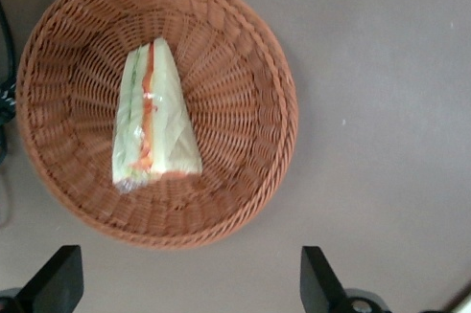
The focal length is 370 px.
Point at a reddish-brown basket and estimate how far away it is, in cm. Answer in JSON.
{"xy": [237, 83], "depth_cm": 39.4}
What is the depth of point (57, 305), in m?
0.125
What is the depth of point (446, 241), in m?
0.427
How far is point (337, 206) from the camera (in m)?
0.433
